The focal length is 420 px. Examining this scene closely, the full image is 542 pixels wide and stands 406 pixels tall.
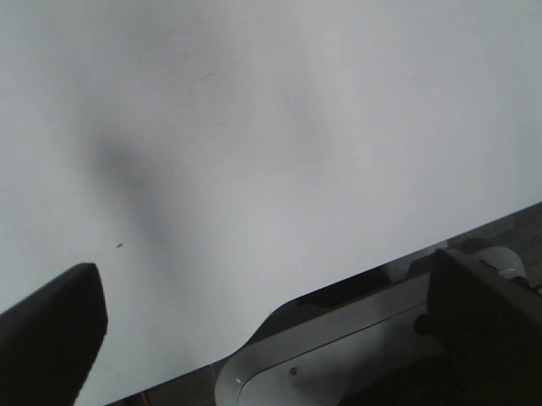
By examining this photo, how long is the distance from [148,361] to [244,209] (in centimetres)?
12.7

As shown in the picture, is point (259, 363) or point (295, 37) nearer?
point (295, 37)

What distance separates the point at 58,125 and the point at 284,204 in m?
0.156

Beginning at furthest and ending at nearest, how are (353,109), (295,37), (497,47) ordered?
(497,47) > (353,109) > (295,37)

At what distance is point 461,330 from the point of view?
0.345 ft

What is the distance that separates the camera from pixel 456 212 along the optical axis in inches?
13.62

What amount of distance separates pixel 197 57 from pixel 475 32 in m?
0.212

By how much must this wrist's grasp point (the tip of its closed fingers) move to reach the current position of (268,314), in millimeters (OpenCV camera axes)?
(-1, 66, 196)

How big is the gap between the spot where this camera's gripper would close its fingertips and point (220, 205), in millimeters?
175

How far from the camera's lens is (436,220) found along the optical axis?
34.2 cm

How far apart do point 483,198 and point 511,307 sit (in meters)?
0.294

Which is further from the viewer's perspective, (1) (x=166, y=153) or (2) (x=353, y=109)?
(2) (x=353, y=109)

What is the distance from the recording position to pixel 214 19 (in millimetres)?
267

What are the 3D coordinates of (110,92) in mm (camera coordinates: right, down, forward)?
(-98, -57, 259)

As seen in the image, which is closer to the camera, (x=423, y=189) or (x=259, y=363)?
(x=423, y=189)

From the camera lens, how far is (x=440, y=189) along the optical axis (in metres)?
0.338

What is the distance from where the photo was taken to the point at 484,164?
1.132 feet

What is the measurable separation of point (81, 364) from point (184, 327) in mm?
203

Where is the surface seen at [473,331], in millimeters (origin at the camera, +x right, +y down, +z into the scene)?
(48, 35, 100)

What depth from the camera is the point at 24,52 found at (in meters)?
0.243

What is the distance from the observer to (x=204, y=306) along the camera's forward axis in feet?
0.989

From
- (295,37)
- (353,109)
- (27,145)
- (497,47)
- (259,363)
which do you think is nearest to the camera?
(27,145)

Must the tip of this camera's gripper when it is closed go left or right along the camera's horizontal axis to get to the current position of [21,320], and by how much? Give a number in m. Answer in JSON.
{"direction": "left", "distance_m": 0.051}

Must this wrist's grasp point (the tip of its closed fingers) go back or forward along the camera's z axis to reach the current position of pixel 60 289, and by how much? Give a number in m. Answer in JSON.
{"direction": "back", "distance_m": 0.021}

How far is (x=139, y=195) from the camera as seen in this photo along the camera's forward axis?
0.903 ft

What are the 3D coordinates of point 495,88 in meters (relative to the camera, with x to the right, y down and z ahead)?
(0.179, -0.076, 0.334)

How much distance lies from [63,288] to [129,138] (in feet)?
0.590
